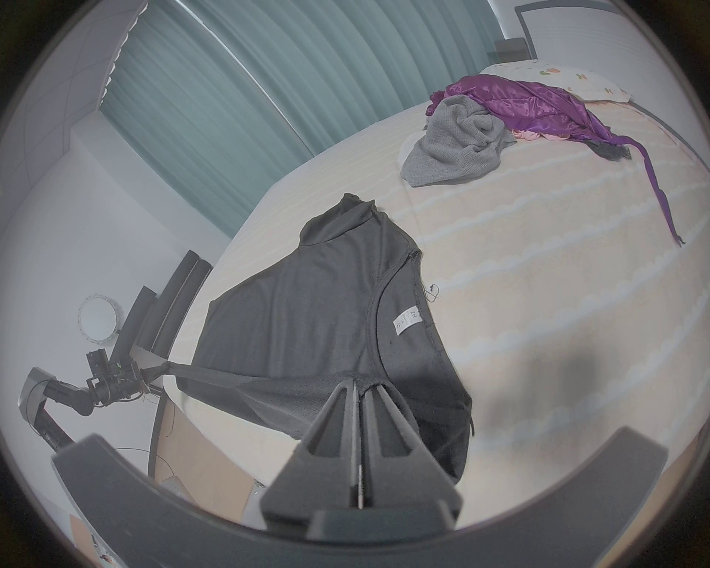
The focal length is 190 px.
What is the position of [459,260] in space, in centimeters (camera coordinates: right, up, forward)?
(11.9, 2.7, 20.1)

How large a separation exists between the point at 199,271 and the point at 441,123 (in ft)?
8.184

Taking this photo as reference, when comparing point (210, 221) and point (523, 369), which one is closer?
point (523, 369)

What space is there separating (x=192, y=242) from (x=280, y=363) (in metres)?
2.451

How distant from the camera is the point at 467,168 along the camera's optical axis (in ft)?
0.790

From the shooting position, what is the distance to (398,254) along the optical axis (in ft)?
0.802

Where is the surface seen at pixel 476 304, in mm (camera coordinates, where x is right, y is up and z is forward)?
(118, -20, 168)

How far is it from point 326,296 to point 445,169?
27.9cm

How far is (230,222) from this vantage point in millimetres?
2061

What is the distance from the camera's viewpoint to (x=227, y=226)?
210.7cm

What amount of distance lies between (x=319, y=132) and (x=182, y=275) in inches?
78.39

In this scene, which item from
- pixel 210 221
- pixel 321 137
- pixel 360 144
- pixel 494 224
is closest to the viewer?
pixel 494 224

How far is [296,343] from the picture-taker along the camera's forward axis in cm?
25.7

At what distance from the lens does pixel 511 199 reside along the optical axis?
7.95 inches

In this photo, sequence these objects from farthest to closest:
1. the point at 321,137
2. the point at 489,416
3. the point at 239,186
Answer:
1. the point at 239,186
2. the point at 321,137
3. the point at 489,416

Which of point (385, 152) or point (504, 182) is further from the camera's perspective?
point (385, 152)

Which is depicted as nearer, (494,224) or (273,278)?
(494,224)

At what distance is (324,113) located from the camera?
112.6 cm

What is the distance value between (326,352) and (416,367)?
109 mm

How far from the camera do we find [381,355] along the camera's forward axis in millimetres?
189

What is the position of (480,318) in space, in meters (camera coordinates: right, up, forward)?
(0.117, -0.032, 0.159)

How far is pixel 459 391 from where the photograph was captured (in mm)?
128

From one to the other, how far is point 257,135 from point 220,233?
1.402 metres
